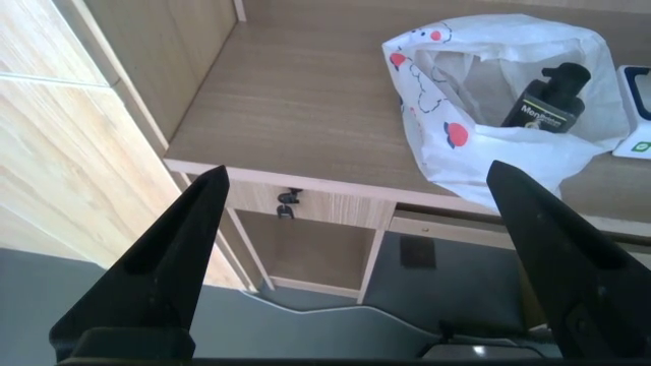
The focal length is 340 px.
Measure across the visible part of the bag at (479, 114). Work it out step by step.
Actual size ≈ 28.2 cm
Edge pixels: (406, 135), (616, 78)
Size in pixels = √((616 - 406)² + (135 - 78)²) = 218 px
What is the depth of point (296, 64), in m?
0.554
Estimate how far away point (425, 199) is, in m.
0.428
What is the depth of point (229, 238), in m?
0.740
